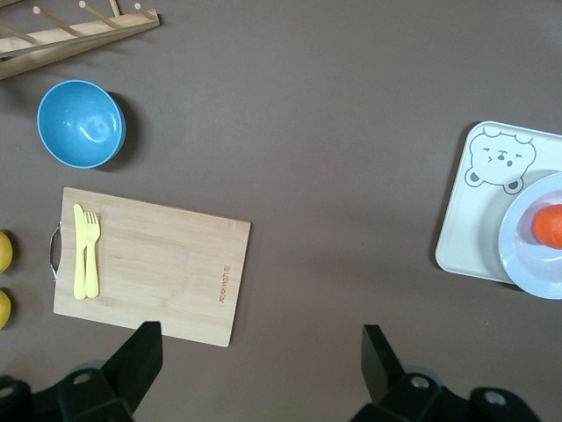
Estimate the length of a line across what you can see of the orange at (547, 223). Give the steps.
True size ≈ 6.4 cm
Opposite edges: (547, 207), (547, 245)
Apparent size = 245 - 207 = 38 px
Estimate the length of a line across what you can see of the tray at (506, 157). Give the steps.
True size ≈ 26.6 cm
Opposite edges: (480, 277), (521, 127)
Apparent size = sqrt((521 - 480)^2 + (277 - 127)^2) = 156 px
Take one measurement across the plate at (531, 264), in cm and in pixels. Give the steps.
True size ≈ 18.8 cm
Opposite edges: (530, 185), (530, 293)
Apparent size = 293 - 185 = 108 px
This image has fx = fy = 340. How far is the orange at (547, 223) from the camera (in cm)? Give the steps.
Distance = focal length * true size / apparent size = 340 * 6.4 / 38 = 57.3 cm
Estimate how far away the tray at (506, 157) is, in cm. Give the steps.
Distance = focal length * true size / apparent size = 340 * 26.6 / 156 = 58.0 cm
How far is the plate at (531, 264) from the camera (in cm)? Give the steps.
Distance = focal length * true size / apparent size = 340 * 18.8 / 108 = 59.2 cm
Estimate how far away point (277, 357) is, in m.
0.64
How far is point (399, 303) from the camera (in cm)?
61.8
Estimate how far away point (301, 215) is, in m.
0.60
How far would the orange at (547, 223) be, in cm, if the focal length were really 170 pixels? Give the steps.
Distance = focal length * true size / apparent size = 170 * 6.4 / 38 = 28.6 cm
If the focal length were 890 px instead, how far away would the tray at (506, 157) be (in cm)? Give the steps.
Distance = focal length * true size / apparent size = 890 * 26.6 / 156 = 151.8 cm
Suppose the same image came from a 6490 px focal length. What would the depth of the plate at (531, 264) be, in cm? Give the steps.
Distance = focal length * true size / apparent size = 6490 * 18.8 / 108 = 1129.7 cm
